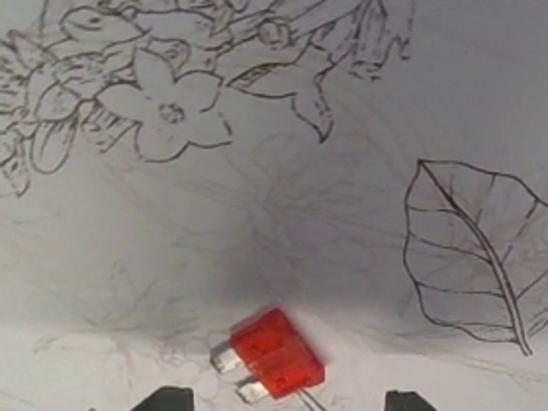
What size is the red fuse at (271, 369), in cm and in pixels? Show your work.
Real size ≈ 1.9 cm
Edge pixels: (239, 326), (291, 394)
Size in the image = sqrt((291 - 239)^2 + (394 - 326)^2) = 86 px
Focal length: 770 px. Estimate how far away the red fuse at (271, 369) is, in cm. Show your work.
Depth = focal length * real size / size in the image = 770 * 1.9 / 86 = 17.0 cm
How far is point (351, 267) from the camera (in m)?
0.153
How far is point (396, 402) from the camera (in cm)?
14.1
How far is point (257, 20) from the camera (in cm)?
12.8
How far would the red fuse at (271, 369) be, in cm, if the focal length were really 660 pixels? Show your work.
Depth = focal length * real size / size in the image = 660 * 1.9 / 86 = 14.6 cm
